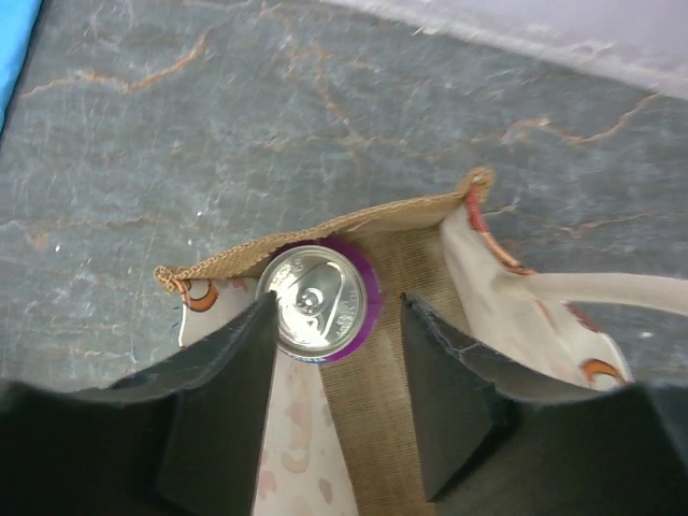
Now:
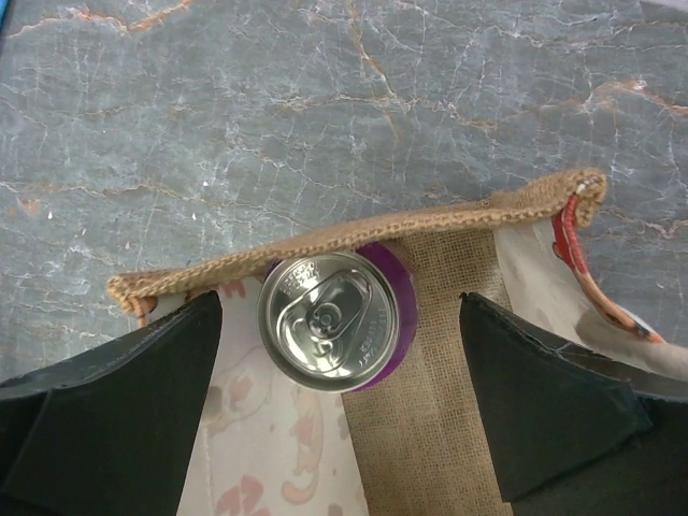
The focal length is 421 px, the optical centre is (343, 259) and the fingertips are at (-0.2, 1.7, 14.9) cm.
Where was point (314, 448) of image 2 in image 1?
[305, 430]
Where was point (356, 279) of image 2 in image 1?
[332, 269]
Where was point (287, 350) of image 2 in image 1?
[283, 329]
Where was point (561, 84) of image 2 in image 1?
[485, 122]
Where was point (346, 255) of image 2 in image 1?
[324, 249]
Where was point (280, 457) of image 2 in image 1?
[275, 429]
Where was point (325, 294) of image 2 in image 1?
[309, 281]
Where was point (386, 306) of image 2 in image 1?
[355, 289]
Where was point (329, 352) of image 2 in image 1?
[314, 326]
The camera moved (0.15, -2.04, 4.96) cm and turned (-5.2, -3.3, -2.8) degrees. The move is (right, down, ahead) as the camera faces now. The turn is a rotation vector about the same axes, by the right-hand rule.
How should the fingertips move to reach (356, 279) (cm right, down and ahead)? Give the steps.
In image 1: (332, 269)
Lens distortion: small
Corrected for the turn = (332, 269) rotated by (5.2, 3.3, 2.8) degrees = (357, 231)
Parallax in y = 231 - 279 = -48 px
Pixels from centre = 231 - 259 = -28 px
Depth = (focal length * move down - pixels from centre * move ahead) / parallax = (421 * (-2.04) - (-28) * 4.96) / (-48) = (-858.84 - (-138.88)) / (-48) = -719.96 / (-48) = 15.0 cm
Right of the camera = (x - centre x) * depth / focal length = (356 - 343) * 15.0 / 421 = 0.5 cm
Down from the camera = (y - centre y) * depth / focal length = (279 - 259) * 15.0 / 421 = 0.7 cm
Offset = (right, down, depth) - fingertips = (0.5, 0.7, 15.0) - (-0.2, 1.7, 14.9) = (0.7, -1.0, 0.1) cm
Between the fingers? maybe
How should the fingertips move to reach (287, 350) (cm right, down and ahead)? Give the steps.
In image 1: (283, 329)
Lens distortion: small
Corrected for the turn = (283, 329) rotated by (5.2, 3.3, 2.8) degrees = (306, 288)
Parallax in y = 288 - 350 = -62 px
Pixels from centre = 288 - 259 = 29 px
Depth = (focal length * move down - pixels from centre * move ahead) / parallax = (421 * (-2.04) - 29 * 4.96) / (-62) = (-858.84 - 143.84) / (-62) = -1002.68 / (-62) = 16.2 cm
Right of the camera = (x - centre x) * depth / focal length = (287 - 343) * 16.2 / 421 = -2.2 cm
Down from the camera = (y - centre y) * depth / focal length = (350 - 259) * 16.2 / 421 = 3.5 cm
Offset = (right, down, depth) - fingertips = (-2.2, 3.5, 16.2) - (-0.2, 1.7, 14.9) = (-2.0, 1.8, 1.3) cm
Between the fingers? no
